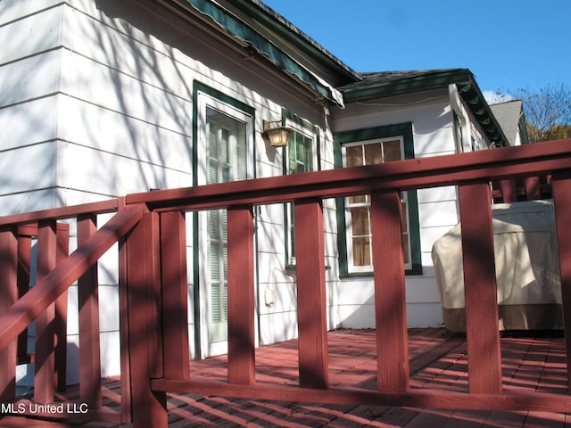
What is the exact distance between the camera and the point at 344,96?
653cm

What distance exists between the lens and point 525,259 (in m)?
4.73

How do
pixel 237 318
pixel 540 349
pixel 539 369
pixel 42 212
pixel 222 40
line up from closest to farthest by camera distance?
pixel 237 318
pixel 42 212
pixel 539 369
pixel 540 349
pixel 222 40

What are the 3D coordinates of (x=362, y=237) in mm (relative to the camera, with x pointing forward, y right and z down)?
(6629, 911, 279)

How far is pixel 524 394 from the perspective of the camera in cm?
129

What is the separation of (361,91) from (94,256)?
514 centimetres

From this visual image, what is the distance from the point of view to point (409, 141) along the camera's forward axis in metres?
6.42

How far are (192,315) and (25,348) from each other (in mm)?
1537

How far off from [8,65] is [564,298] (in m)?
3.49

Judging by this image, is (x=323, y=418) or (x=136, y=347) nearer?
(x=136, y=347)

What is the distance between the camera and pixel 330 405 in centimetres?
253

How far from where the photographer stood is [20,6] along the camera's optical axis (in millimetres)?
3570

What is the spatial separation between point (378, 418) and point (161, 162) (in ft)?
8.11

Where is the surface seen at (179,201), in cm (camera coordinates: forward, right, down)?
(184, -35, -4)

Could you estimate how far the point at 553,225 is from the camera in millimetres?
4746

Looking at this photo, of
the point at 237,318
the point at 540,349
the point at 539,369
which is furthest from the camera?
the point at 540,349

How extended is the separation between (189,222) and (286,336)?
188 cm

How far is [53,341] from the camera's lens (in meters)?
2.26

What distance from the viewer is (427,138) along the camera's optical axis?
6348mm

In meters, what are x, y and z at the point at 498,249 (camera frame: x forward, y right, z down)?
(4.83, 1.83, 0.30)

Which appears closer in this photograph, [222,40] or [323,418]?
[323,418]

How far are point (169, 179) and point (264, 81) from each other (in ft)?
6.03

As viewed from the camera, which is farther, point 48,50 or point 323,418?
point 48,50
